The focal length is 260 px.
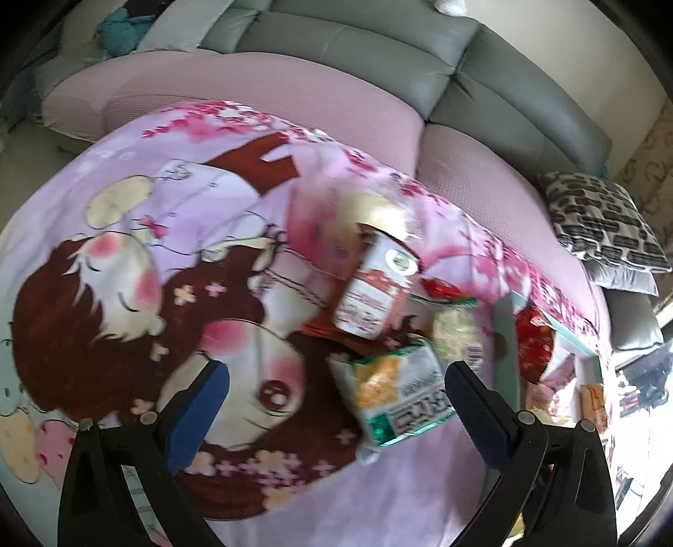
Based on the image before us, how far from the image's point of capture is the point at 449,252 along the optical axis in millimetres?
250

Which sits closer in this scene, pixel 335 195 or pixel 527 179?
pixel 335 195

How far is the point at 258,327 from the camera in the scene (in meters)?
0.153

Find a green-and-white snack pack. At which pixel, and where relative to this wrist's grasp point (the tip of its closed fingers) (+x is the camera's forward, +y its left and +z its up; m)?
[400,391], offset (0.002, -0.036, -0.022)

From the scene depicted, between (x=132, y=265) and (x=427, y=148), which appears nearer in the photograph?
(x=132, y=265)

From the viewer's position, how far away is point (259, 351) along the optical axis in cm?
14.6

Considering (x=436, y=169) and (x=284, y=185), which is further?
(x=436, y=169)

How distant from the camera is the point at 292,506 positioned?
0.344 ft

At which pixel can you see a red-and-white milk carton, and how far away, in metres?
(374,290), 0.158 metres

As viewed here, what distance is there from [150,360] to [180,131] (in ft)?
0.829

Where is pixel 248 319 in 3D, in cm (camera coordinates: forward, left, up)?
(15.3, 5.4, -1.8)

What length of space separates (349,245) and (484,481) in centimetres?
21.8

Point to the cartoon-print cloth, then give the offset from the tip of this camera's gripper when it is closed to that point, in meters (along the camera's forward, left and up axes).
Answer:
(168, 252), offset (0.018, 0.114, 0.060)

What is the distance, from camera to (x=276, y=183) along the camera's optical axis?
20.8 cm

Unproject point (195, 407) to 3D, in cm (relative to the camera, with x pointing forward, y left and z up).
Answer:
(7.4, 4.9, -4.1)

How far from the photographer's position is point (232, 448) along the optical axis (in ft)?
0.374

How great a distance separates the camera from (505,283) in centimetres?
26.3

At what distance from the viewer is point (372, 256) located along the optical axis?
0.154 m

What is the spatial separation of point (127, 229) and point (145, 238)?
20 millimetres

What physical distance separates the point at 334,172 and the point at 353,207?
96 mm
